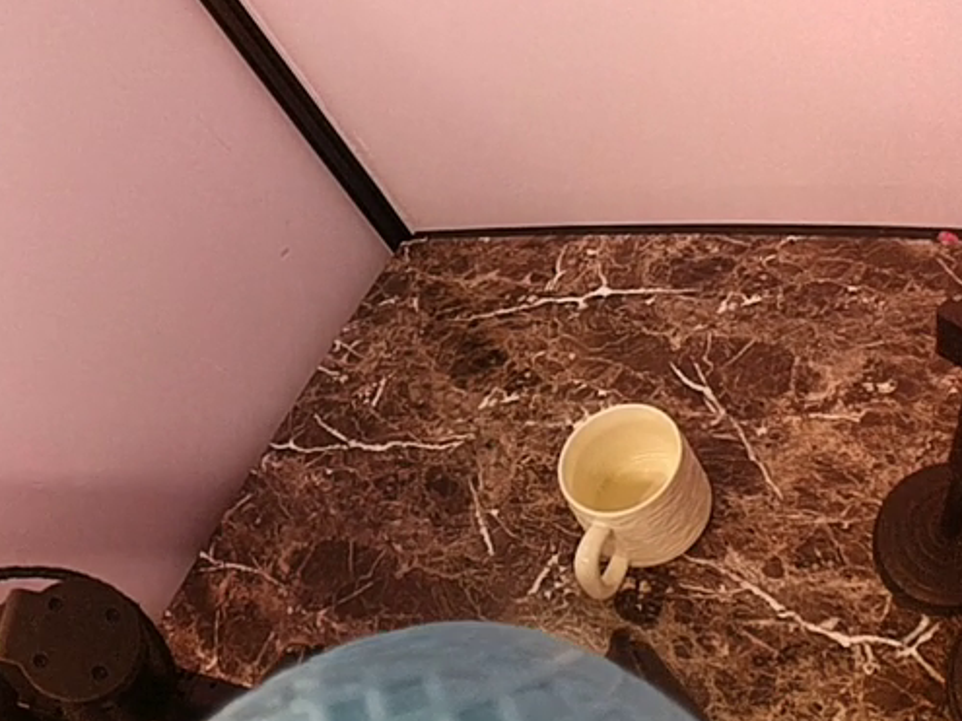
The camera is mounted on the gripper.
(1) Which is it in the photo: is the black stand located at (939, 566) to the left or to the right of the mug located at (632, 480)?
Solution: Right
(2) Would the gripper, opening to 0.04 m, be too small for the mug located at (632, 480)?
Solution: Yes
